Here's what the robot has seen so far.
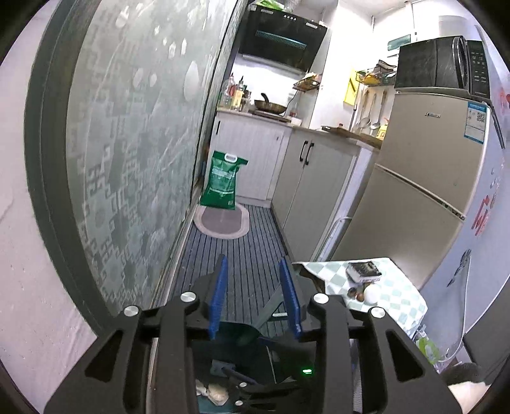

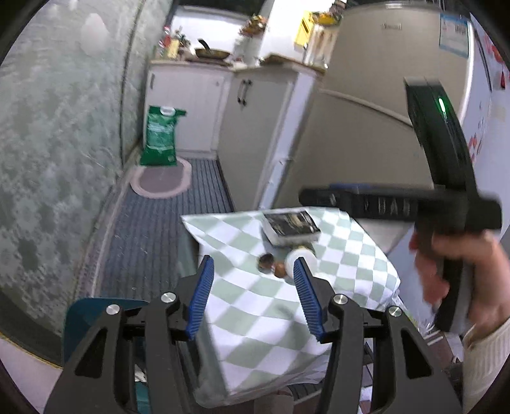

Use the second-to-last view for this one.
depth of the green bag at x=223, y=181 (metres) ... 1.435
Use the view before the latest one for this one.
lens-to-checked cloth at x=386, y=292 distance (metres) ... 0.340
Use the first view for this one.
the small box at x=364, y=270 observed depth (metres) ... 0.356
